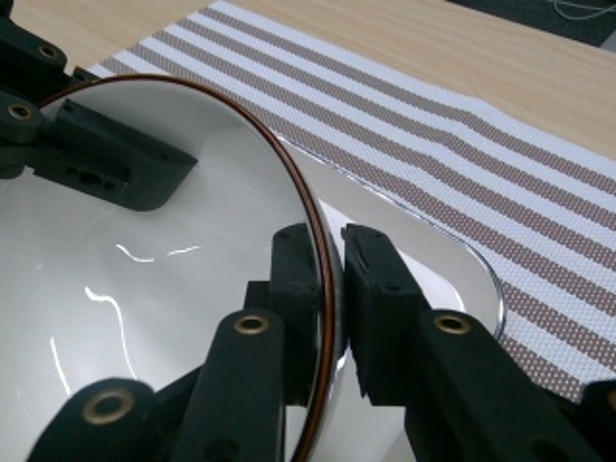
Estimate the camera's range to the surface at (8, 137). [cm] Approximately 8.8 cm.
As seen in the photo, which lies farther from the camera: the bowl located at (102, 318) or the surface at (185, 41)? The surface at (185, 41) is further.
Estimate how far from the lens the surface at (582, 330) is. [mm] Depth: 170 mm.
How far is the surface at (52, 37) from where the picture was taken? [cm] The camera is 30.2 cm from the surface at (52, 37).
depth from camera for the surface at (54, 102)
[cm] Its depth is about 10.0 cm.
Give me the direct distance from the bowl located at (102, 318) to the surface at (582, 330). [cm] 18.6 cm or so.
